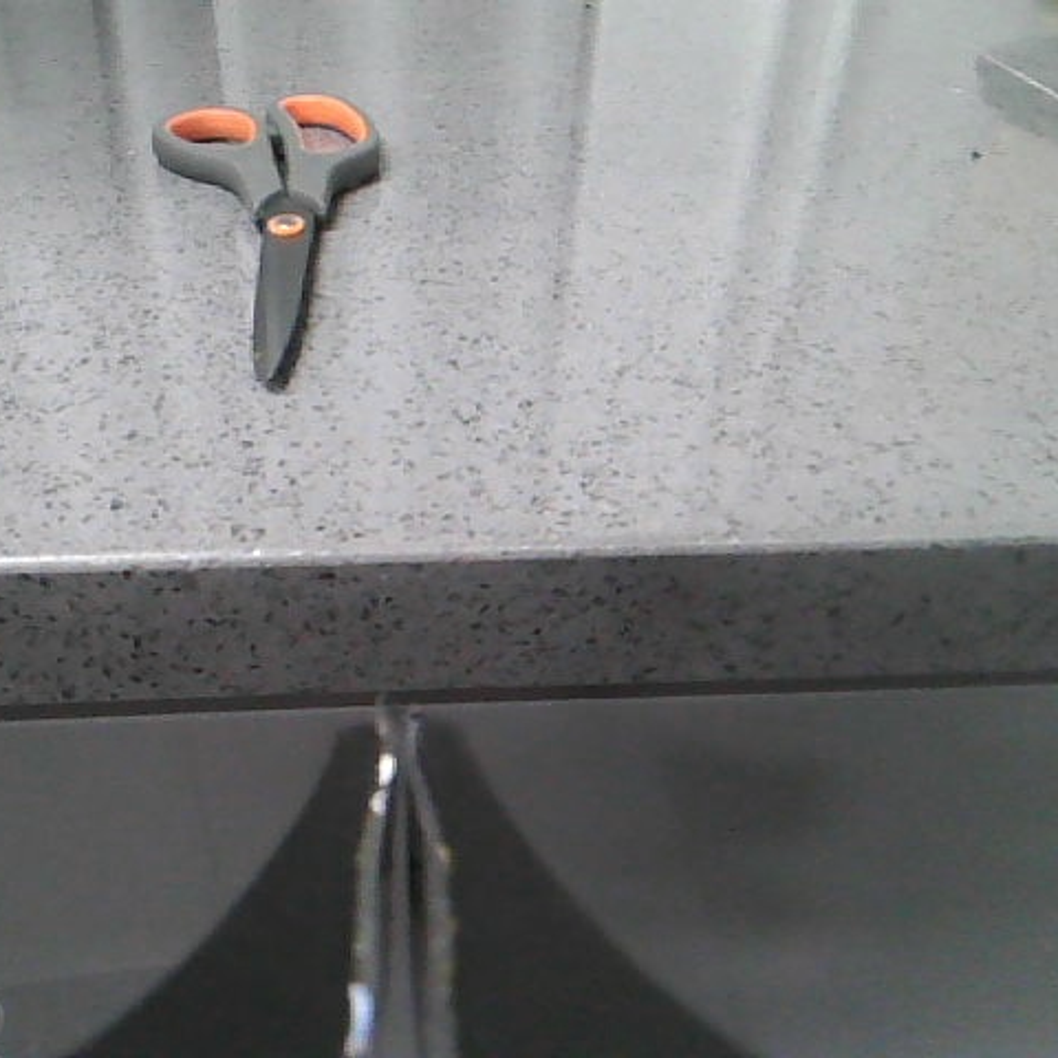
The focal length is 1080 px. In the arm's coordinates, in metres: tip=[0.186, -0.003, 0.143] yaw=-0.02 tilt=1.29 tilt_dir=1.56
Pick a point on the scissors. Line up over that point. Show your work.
Scissors: pixel (272, 164)
Spot straight below the gripper: (420, 999)
Gap right in the image ≈ -0.039 m
Gap up in the image ≈ 0.279 m
Image right, in the arm's axes = (cos(yaw), sin(yaw)) = (cos(-0.02), sin(-0.02)) = (1.000, -0.020)
Image up, in the arm's axes = (-sin(yaw), cos(yaw)) = (0.020, 1.000)
Move = gap right · image right + gap up · image up = -0.039 · (1.000, -0.020) + 0.279 · (0.020, 1.000) = (-0.033, 0.280) m
Goal = tip + move = (0.186, -0.003) + (-0.033, 0.280) = (0.153, 0.277) m
Distance to move = √((-0.033)² + 0.280²) = 0.282 m
Already lined up (within 0.02 m)? 0.282 ≥ 0.02, so no
